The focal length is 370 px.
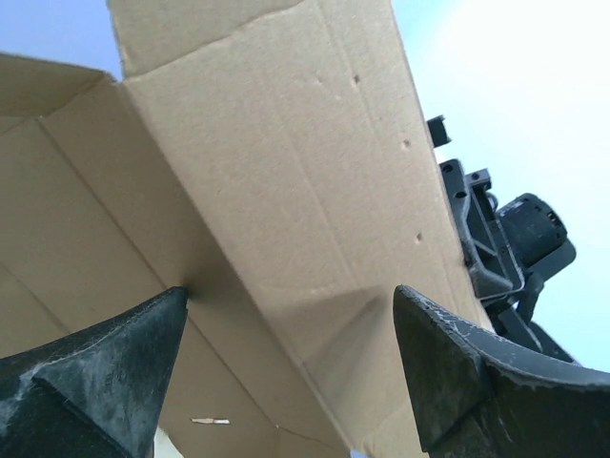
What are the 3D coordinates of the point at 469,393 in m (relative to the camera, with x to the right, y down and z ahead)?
(0.035, 0.036, 0.082)

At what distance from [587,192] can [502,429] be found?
0.69 m

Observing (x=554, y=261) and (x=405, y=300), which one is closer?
(x=405, y=300)

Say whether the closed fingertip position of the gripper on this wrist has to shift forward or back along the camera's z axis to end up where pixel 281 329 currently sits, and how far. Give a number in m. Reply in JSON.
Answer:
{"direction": "back", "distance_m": 0.024}

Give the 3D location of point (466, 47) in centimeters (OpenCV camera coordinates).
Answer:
(27.1, -31.9, 63.4)

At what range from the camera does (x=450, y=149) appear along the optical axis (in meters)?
0.65

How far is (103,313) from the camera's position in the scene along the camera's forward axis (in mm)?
198

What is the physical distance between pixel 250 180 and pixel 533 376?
8.5 centimetres

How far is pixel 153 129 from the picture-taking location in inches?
3.84

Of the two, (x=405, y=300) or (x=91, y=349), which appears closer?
(x=91, y=349)

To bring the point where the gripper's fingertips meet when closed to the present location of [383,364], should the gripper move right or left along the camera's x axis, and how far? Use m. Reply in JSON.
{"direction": "right", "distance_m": 0.039}

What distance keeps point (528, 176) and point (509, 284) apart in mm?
486

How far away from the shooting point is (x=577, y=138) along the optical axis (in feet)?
2.00

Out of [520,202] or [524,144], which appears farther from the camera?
[524,144]

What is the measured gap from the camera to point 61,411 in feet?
0.24

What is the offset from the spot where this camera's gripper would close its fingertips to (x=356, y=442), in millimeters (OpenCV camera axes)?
(27, 61, 3)

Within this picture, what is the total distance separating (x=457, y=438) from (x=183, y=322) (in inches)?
4.07

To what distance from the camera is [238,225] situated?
111mm

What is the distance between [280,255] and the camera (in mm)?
120

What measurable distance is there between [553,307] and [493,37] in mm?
471

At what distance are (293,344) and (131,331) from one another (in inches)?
2.10

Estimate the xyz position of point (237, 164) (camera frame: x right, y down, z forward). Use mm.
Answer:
(-21, -20, 109)

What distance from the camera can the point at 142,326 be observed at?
10.8 cm

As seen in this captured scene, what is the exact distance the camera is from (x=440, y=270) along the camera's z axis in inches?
6.67

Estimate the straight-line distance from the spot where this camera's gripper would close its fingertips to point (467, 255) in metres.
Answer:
0.09

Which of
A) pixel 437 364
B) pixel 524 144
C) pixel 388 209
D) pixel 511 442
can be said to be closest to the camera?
pixel 511 442

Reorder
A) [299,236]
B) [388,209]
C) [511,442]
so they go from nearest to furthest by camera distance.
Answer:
1. [511,442]
2. [299,236]
3. [388,209]
